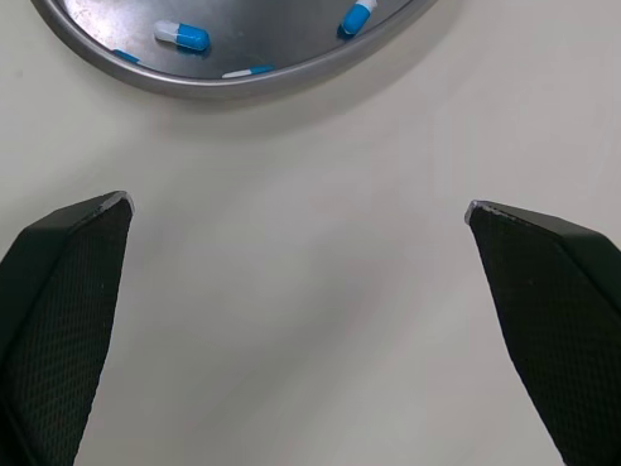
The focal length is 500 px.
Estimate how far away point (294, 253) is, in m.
0.165
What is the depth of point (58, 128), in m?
0.168
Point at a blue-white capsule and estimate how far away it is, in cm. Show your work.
Pixel: (191, 37)
Endpoints: (154, 26), (209, 43)
Span in the image = √((209 - 154)² + (43 - 26)²) = 58 px
Physical span ≈ 2.1 cm
Depth = focal length · physical span / span in the image = 500 · 2.1 / 58 = 18.1 cm
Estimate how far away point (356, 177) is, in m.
0.179
